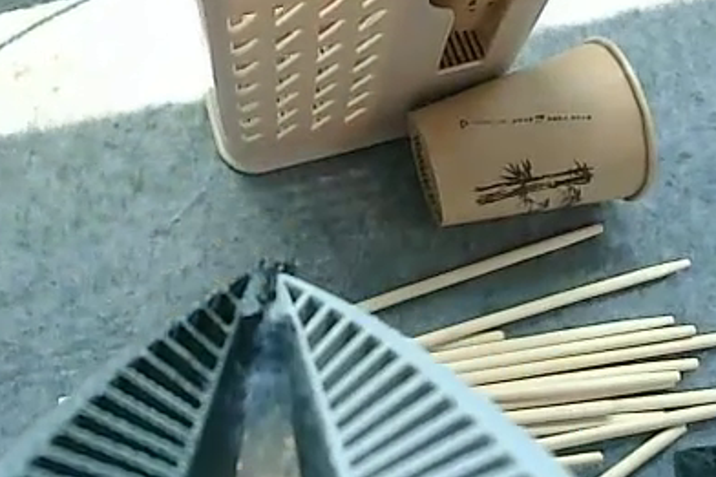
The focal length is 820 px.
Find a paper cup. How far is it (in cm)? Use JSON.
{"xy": [550, 136], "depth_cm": 33.2}
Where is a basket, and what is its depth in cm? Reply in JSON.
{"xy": [331, 42], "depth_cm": 29.8}
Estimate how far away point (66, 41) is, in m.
0.416
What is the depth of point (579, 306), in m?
0.367
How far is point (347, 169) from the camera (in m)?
0.391
